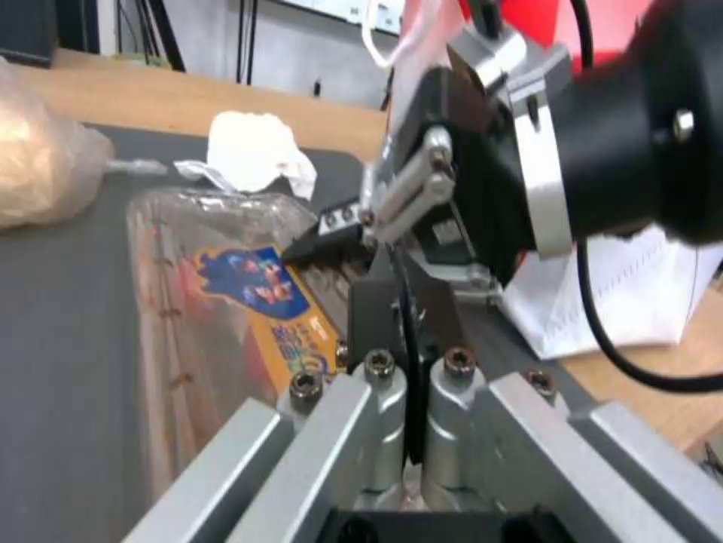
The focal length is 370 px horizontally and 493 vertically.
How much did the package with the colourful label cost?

Can't tell from the photo.

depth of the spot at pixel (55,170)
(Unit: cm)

22.6 centimeters

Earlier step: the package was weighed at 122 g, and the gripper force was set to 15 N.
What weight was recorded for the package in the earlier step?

The package was recorded as weighing 122 g.

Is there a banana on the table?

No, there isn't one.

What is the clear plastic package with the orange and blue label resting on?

The clear plastic package is resting on the dark grey mat.

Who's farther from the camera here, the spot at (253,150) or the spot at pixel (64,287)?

the spot at (253,150)

